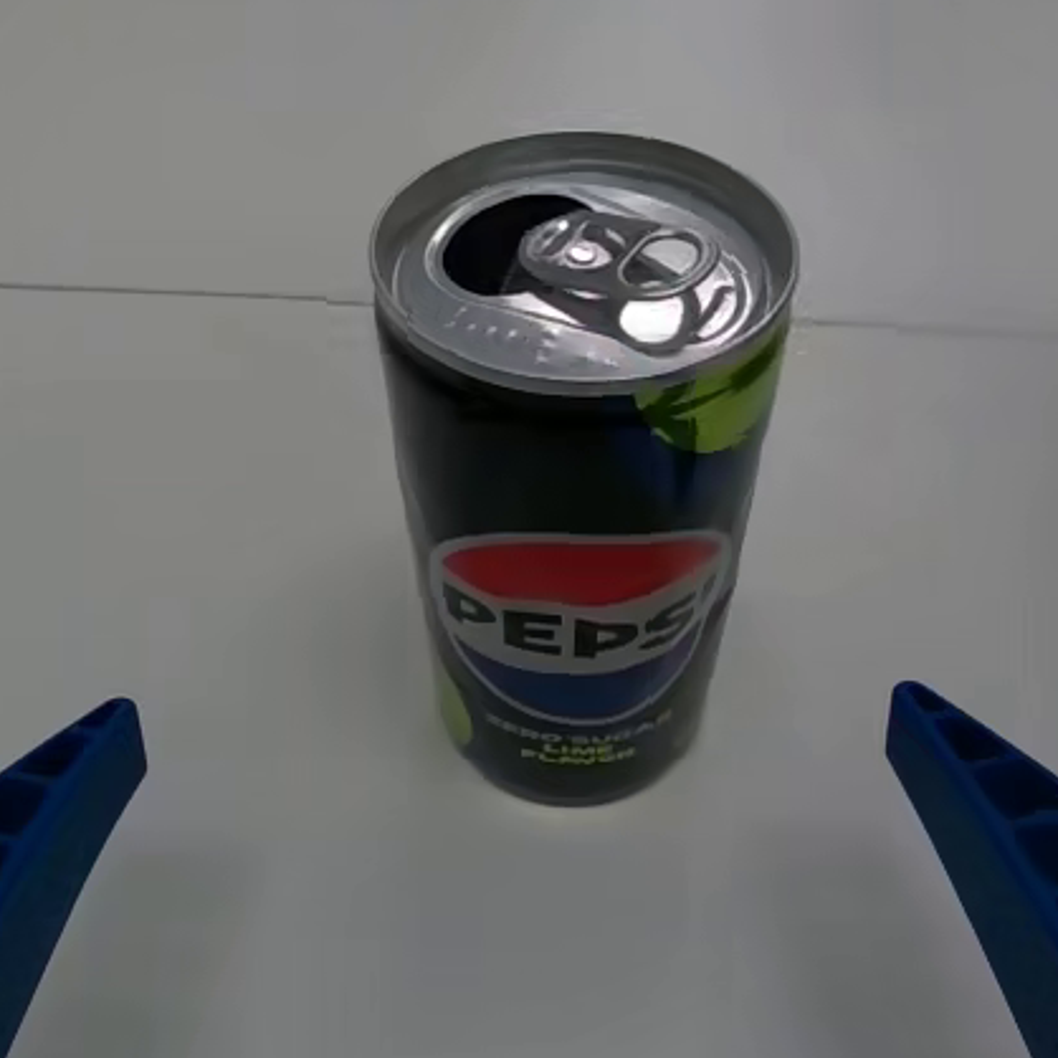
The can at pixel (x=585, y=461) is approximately 0.05m in width.
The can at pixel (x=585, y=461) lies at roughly 0.11m from the camera.
